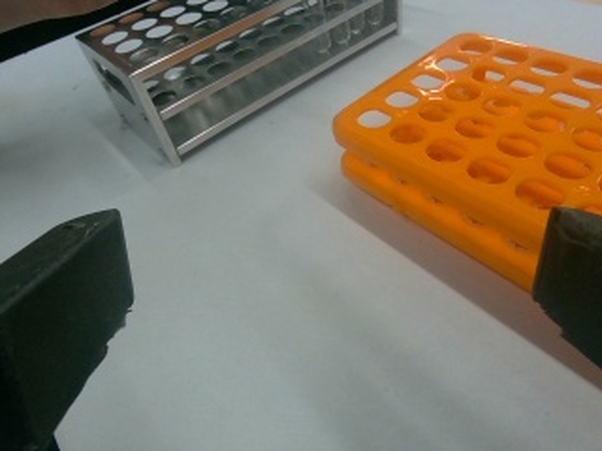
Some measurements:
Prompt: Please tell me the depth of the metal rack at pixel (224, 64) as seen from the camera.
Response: The camera's distance to the metal rack at pixel (224, 64) comes out to 0.287 m.

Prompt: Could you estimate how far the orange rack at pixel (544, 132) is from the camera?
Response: Looking through the camera, the orange rack at pixel (544, 132) is about 0.188 m away.

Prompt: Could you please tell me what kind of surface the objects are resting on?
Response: A plain, pale tabletop.

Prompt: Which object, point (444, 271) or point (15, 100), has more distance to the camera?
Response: Between point (444, 271) and point (15, 100), the greater distance from the camera belongs to point (15, 100).

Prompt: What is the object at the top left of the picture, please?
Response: It is a metal test tube rack.

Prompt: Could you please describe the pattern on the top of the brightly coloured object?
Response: It has a regular grid of round holes in rows.

